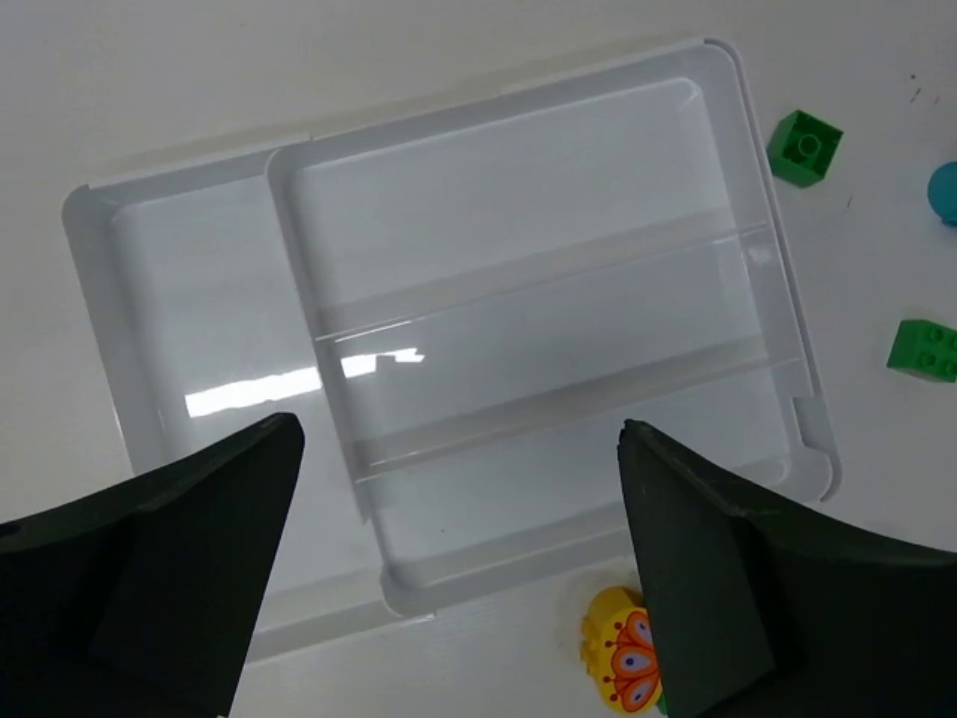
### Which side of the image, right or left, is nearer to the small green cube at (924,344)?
Right.

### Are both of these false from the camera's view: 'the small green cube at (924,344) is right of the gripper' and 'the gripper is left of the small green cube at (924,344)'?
No.

